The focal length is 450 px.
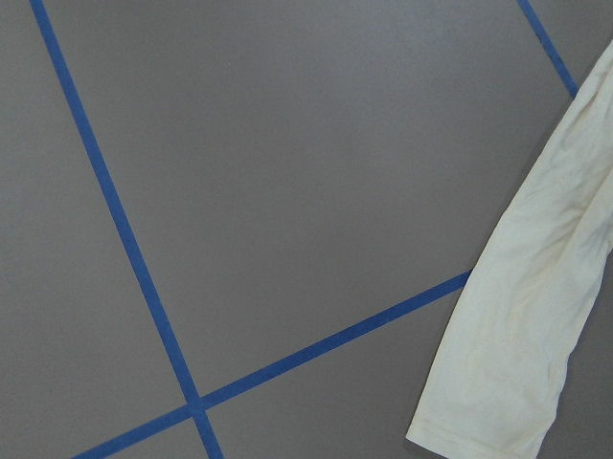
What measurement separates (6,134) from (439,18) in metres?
0.38

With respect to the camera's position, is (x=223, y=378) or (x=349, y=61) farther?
(x=349, y=61)

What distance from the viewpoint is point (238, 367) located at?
33.6 centimetres

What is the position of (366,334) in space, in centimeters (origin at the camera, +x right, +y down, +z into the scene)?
(4.6, 7.9, 34.6)

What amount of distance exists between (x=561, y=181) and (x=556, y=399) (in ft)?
0.58

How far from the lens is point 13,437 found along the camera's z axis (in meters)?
0.32

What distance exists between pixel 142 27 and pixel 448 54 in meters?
0.27

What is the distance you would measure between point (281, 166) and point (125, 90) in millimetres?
143

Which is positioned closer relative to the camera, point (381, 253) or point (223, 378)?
point (223, 378)

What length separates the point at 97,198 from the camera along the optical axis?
350 mm

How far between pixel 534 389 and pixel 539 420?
0.075 feet

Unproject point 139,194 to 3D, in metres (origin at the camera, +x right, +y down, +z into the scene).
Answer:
(-0.133, -0.030, 0.352)

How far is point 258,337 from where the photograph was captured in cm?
34.1

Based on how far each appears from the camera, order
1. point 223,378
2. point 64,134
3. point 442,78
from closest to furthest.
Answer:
1. point 223,378
2. point 64,134
3. point 442,78

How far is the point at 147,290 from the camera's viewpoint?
0.34 meters

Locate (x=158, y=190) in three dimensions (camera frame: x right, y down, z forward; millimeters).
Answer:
(-118, -33, 354)

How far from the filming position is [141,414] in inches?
12.82

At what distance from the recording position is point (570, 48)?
40.0 centimetres

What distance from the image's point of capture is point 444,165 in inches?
14.69

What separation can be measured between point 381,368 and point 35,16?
405 millimetres

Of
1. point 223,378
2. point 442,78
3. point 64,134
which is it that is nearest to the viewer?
point 223,378

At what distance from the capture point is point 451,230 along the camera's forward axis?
1.195 ft
